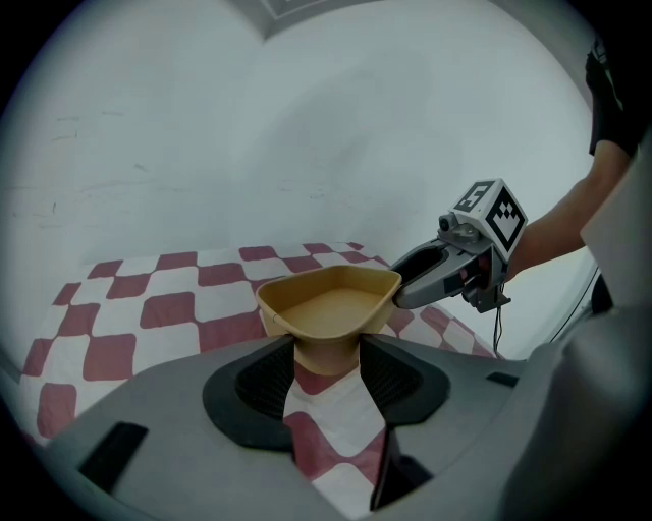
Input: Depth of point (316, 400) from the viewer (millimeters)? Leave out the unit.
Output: 129
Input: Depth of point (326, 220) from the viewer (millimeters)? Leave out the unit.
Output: 601
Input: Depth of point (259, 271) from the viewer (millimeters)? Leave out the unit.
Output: 296
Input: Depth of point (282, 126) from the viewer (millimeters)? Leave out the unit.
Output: 467
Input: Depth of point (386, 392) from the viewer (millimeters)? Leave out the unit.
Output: 65
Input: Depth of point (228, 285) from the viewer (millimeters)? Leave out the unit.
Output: 237
